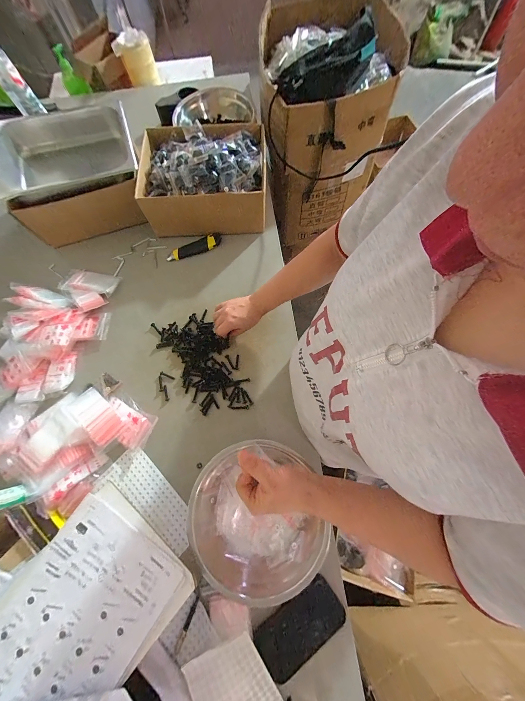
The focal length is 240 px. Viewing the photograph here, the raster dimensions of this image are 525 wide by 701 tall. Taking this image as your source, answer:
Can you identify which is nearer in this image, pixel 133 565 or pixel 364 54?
pixel 133 565

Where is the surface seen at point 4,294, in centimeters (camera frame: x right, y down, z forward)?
(-69.1, -15.0, 65.4)

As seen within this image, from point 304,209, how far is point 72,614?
1.147 m

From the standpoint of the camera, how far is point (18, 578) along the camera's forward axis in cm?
39.0

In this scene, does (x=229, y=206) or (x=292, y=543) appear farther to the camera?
(x=229, y=206)

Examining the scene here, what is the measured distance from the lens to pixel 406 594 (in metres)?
0.730

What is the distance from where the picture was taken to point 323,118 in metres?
0.642

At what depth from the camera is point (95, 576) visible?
0.396 m

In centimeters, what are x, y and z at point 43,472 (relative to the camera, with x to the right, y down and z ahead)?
(-46.0, 25.6, 51.4)

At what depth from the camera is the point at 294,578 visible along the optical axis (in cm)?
42.3

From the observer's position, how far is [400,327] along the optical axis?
0.767 ft

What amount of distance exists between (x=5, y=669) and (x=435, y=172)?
2.679ft

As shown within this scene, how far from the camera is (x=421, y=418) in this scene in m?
0.203

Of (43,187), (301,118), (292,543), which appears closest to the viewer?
(292,543)

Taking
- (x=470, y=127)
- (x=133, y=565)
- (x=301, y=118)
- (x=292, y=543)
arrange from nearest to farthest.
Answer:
(x=470, y=127) → (x=133, y=565) → (x=292, y=543) → (x=301, y=118)

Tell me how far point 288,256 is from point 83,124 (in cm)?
76.8

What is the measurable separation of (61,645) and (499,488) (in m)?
0.616

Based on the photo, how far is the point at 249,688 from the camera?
41.4cm

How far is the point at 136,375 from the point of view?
1.934 ft

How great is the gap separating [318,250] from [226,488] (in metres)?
0.500

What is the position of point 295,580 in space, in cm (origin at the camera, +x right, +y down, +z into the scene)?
(5.6, 39.5, 42.0)

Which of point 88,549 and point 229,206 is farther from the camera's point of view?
point 229,206

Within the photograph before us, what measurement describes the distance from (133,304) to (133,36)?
36.28 inches
